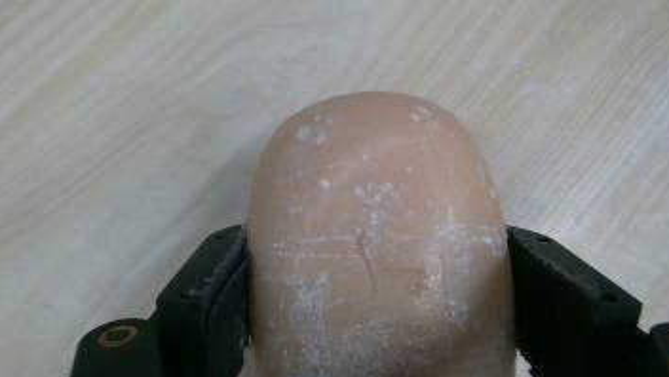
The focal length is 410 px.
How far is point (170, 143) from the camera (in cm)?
12.5
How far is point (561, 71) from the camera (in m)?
0.136
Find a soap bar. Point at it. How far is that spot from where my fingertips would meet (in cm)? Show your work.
Where the fingertips would meet: at (377, 252), depth ≈ 11.2 cm
Soap bar: at (381, 290), depth ≈ 7.6 cm
Ahead = object depth - fingertip depth = 7.6 - 11.2 = -3.6 cm
Right of the fingertips ≈ -0.3 cm
Down from the fingertips ≈ 0.5 cm
Distance = √(ahead² + right² + down²) = √((-3.6)² + (-0.3)² + 0.5²) = 3.6 cm
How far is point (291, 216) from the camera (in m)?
0.080
